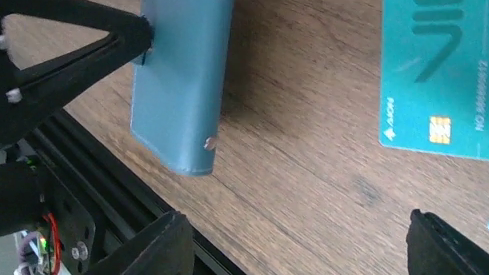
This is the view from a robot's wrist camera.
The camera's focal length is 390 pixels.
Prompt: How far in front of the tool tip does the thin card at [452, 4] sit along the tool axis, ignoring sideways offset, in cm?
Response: Around 8.6 centimetres.

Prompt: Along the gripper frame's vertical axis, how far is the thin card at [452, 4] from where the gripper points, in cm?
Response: Up: 3.8 centimetres.

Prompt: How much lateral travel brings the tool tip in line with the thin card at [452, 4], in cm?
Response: Right: 6.1 centimetres.

